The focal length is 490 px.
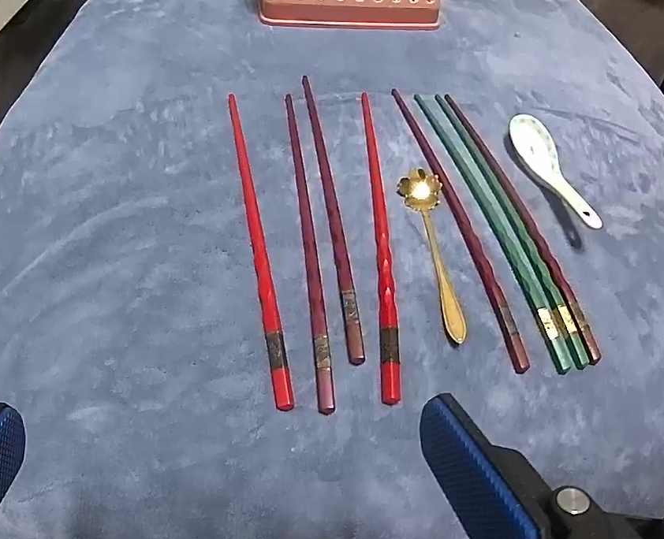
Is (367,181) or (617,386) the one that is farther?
(367,181)

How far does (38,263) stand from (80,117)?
0.143 meters

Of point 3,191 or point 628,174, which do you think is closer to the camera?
point 3,191

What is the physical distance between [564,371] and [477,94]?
0.811 ft

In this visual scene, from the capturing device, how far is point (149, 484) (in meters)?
0.194

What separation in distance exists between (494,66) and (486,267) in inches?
9.72

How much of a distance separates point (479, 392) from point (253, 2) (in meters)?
0.433

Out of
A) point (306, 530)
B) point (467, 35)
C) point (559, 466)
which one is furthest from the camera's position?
point (467, 35)

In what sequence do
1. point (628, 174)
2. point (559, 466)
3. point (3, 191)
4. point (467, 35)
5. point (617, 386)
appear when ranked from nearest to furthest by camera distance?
point (559, 466) < point (617, 386) < point (3, 191) < point (628, 174) < point (467, 35)

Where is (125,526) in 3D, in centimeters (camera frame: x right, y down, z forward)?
(-8.6, 11.7, 18.1)

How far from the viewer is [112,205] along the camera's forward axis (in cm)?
28.1

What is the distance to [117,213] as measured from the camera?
27.6cm

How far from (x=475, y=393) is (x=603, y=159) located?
0.840ft

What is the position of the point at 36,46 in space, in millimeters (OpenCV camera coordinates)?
(-354, -284, 477)

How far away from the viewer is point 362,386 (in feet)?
0.772

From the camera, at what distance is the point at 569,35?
19.83 inches

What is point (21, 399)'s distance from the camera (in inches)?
8.07

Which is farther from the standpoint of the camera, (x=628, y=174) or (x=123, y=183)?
(x=628, y=174)

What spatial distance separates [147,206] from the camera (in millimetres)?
283

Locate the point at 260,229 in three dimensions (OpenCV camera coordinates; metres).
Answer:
(-0.041, -0.023, 0.278)

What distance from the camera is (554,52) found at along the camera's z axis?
46.5 centimetres

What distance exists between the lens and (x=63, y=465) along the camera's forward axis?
0.191 metres

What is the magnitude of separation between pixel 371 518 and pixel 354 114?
27.2cm
